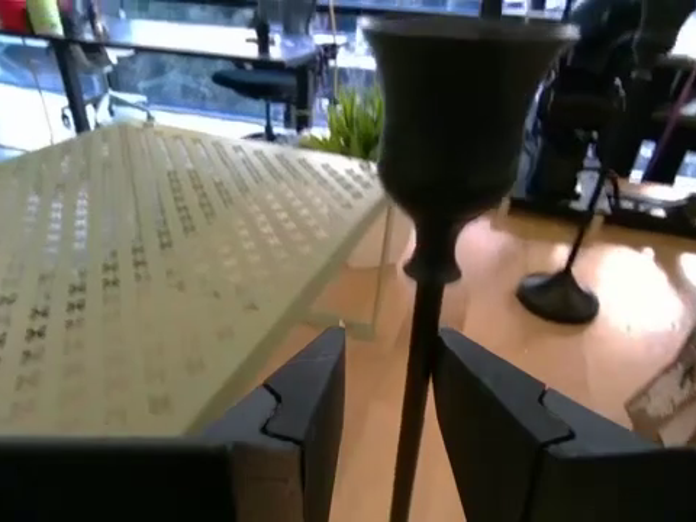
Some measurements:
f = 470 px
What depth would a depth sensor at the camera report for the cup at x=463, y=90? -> 7.3 centimeters
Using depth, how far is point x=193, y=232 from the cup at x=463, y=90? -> 16.5 centimeters
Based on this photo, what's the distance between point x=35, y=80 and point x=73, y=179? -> 442.5 centimeters
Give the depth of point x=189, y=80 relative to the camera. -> 374.4 centimeters
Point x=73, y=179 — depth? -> 25.9 centimeters
